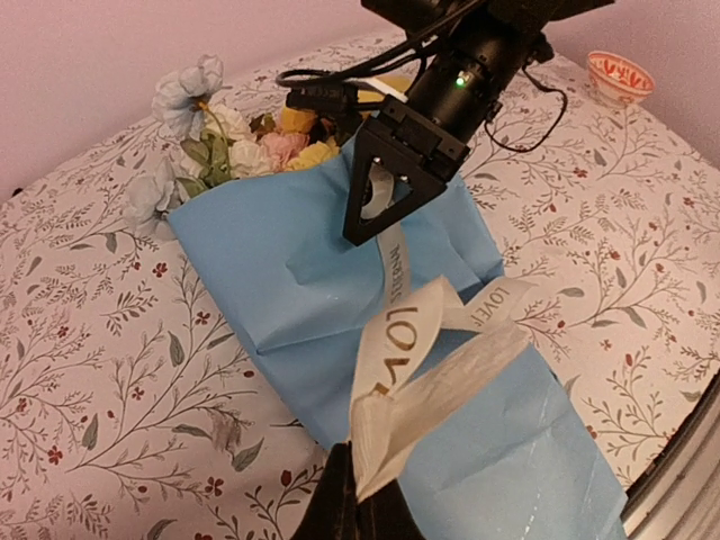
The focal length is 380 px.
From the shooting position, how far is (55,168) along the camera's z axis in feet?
1.60

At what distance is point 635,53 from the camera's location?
18.15 inches

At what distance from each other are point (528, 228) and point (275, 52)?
19.72 inches

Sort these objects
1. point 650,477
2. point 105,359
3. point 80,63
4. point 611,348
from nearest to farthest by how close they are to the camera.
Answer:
point 650,477, point 611,348, point 105,359, point 80,63

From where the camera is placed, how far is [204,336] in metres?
0.30

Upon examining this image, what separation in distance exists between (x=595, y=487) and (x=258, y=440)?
0.771 ft

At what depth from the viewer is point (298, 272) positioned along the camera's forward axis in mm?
267

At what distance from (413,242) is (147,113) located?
50.0cm

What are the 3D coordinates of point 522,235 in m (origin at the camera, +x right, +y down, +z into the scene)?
(0.155, -0.027, 0.335)

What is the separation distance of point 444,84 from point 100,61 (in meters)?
0.51

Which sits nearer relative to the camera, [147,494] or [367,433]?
[367,433]

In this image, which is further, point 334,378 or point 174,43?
point 174,43

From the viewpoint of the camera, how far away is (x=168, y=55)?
481mm

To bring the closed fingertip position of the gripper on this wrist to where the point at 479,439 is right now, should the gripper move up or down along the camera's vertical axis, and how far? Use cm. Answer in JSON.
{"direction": "down", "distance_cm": 5.4}

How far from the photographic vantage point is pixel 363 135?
0.23m

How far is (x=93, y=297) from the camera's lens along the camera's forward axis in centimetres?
32.7

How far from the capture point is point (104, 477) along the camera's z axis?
229 millimetres

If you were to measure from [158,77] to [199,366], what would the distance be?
1.540 ft

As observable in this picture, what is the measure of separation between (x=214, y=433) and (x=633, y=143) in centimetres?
58.6

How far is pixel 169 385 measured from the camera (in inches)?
10.82

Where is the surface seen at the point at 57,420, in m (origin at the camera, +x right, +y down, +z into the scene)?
(-0.271, 0.141, 0.255)

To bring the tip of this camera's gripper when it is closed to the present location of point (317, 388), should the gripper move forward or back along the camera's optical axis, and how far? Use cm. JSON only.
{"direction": "forward", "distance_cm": 14.9}

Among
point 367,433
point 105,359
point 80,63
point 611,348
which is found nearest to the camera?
point 367,433

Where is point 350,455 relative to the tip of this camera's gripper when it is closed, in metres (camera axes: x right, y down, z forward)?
(-0.002, -0.007, -0.011)

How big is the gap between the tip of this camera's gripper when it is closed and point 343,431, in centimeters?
14.4

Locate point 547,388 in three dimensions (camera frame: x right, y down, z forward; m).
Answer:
(0.125, 0.081, 0.222)
